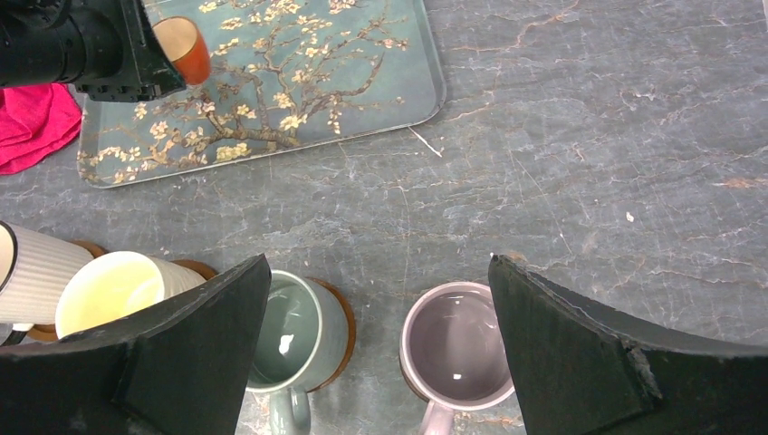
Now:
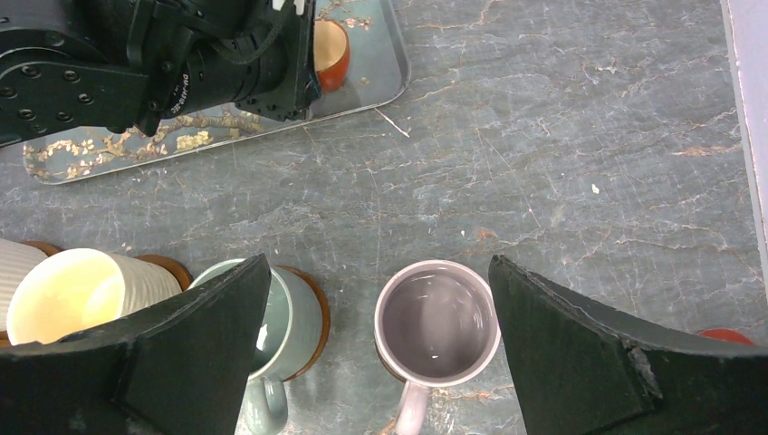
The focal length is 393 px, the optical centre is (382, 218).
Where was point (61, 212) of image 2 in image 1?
[106, 215]
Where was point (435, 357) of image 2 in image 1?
[460, 378]
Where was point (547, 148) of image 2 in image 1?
[581, 173]
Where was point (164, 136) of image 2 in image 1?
[205, 146]
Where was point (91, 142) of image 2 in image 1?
[137, 150]
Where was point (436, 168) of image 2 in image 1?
[467, 188]
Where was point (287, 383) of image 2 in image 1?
[311, 395]
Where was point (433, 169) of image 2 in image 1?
[464, 190]
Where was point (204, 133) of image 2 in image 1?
[243, 145]
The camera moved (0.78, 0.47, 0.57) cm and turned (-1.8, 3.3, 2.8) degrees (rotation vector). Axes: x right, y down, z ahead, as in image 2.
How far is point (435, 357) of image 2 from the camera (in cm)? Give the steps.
Match in image 1: (460, 378)
Lens distortion: small
Corrected for the turn = (460, 378) rotated by (1.8, -3.3, -2.8) degrees = (443, 359)
Parallax in x = 443 − 435 = 8 px, too small to triangulate
Depth by eye ≈ 35.9 cm
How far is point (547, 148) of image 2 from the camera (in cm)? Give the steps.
Match in image 1: (581, 173)
Lens distortion: small
Corrected for the turn = (581, 173) rotated by (1.8, -3.3, -2.8) degrees = (551, 153)
Parallax in y = 153 − 148 = 5 px, too small to triangulate
Depth by eye ≈ 41.5 cm
